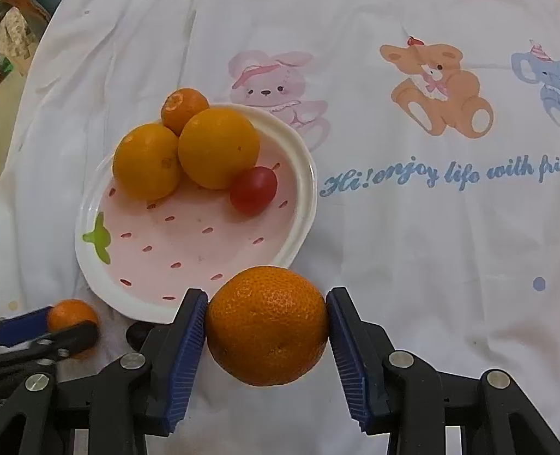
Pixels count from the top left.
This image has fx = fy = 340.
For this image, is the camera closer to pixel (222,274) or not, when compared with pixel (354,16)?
yes
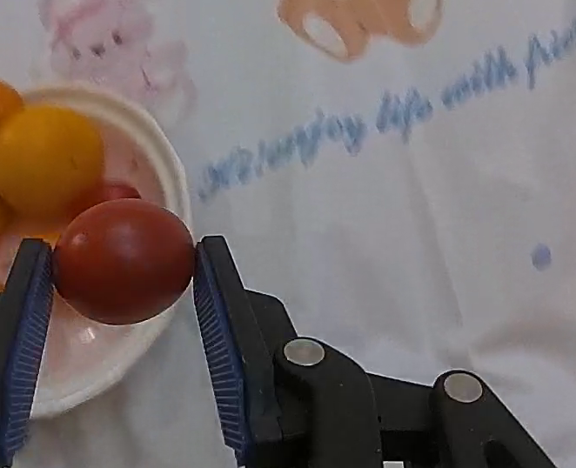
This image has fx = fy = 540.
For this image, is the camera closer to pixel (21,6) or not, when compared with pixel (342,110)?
no
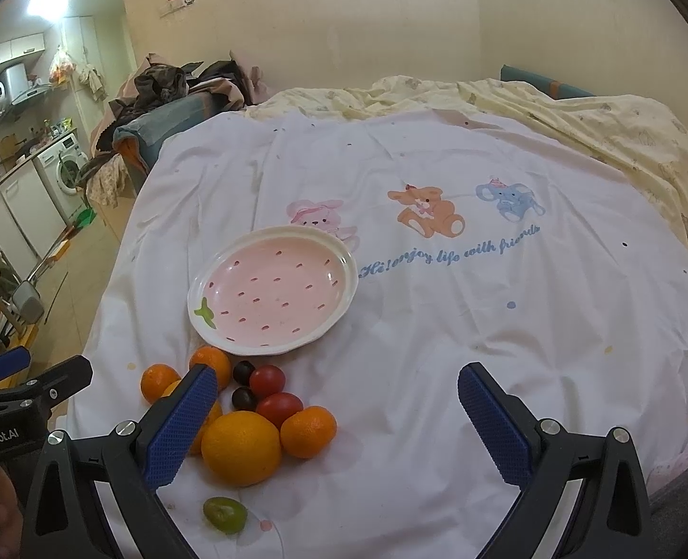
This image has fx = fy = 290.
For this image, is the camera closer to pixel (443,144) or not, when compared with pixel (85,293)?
yes
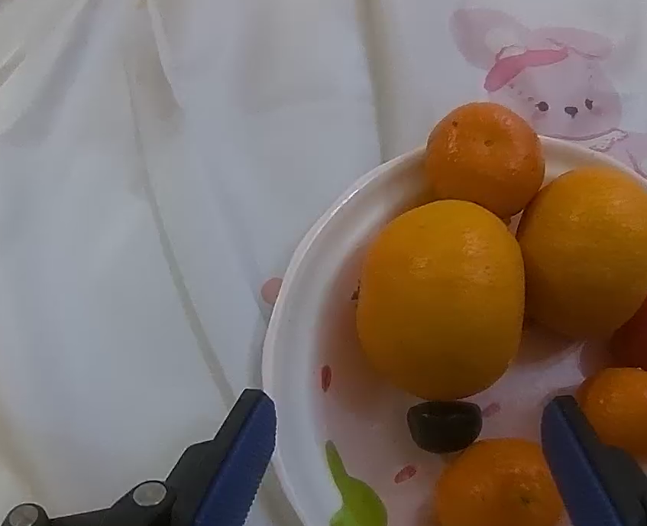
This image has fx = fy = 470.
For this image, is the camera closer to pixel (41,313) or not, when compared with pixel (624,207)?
no
